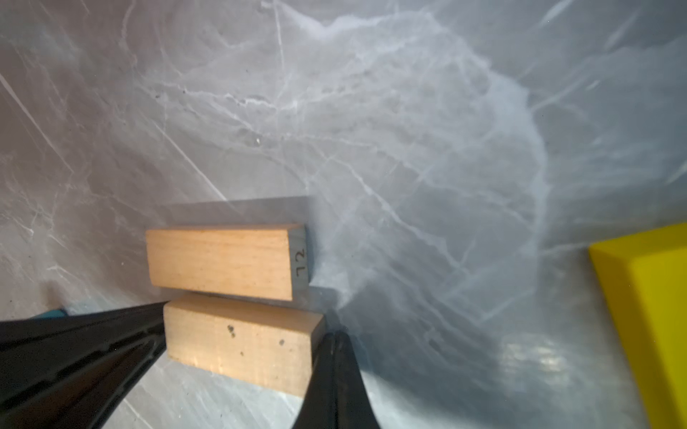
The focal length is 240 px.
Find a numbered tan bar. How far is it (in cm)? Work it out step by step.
Pixel: (242, 260)
Opposite edges: (226, 226), (227, 294)
Span in pixels = √((227 - 226)² + (294 - 226)²) = 68 px
Physical span ≈ 2.6 cm
Distance = focal length × physical span / span in pixels = 240 × 2.6 / 68 = 9.2 cm
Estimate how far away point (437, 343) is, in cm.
8.5
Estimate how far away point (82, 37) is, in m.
0.136
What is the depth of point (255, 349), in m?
0.094
